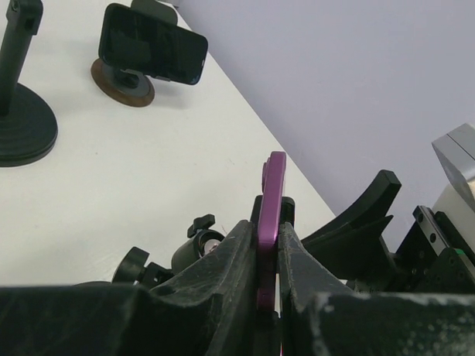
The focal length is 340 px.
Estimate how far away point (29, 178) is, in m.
0.34
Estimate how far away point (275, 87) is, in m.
0.75
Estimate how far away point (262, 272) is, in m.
0.13
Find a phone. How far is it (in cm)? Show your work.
Location: (147, 46)
Edges: (102, 31), (204, 60)
Size in the image = √((204 - 102)² + (60 - 31)²) = 106 px
Real size ≈ 14.5 cm
Distance = focal length × real size / size in the image = 340 × 14.5 / 106 = 46.5 cm
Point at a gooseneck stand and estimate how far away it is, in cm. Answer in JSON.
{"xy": [1, 123], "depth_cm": 33.1}
